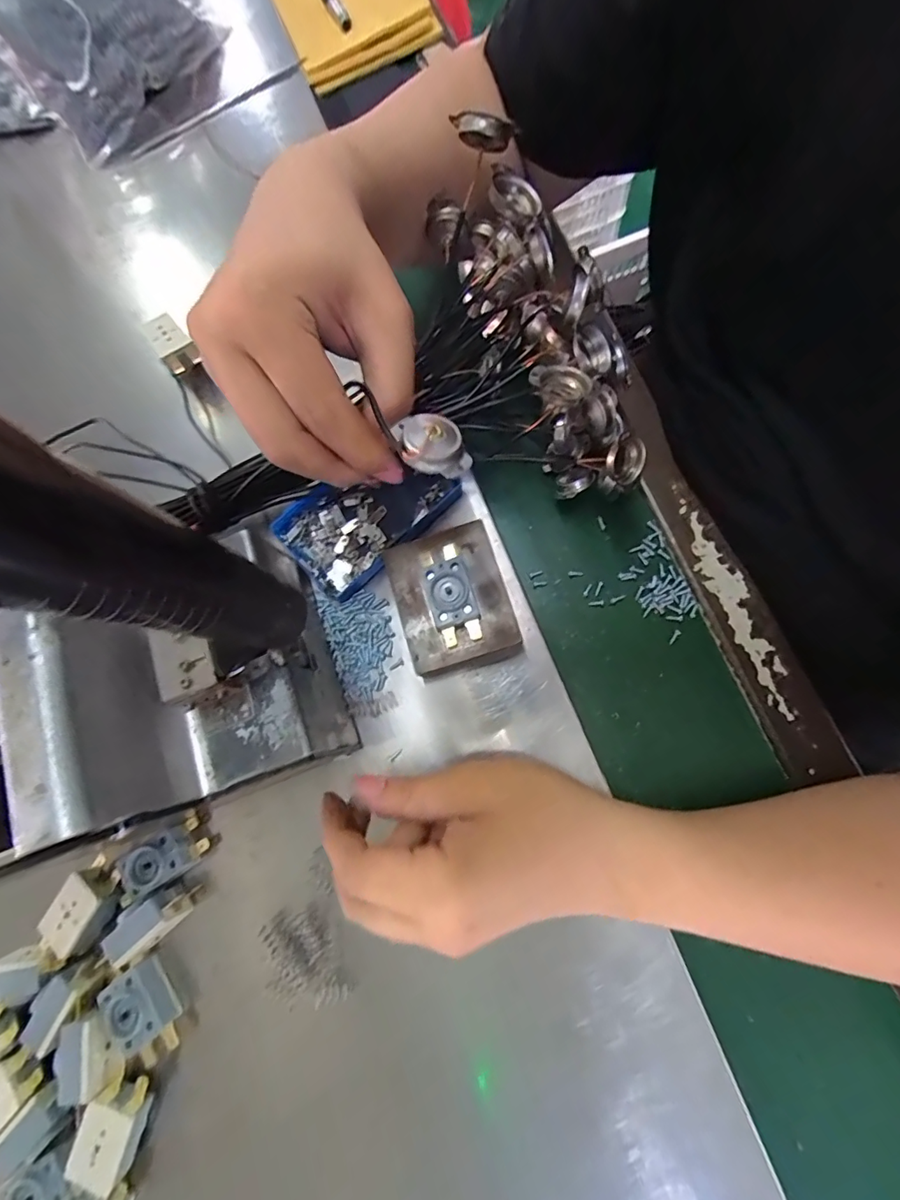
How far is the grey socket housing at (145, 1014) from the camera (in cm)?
27.2
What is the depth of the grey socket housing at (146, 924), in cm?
28.5
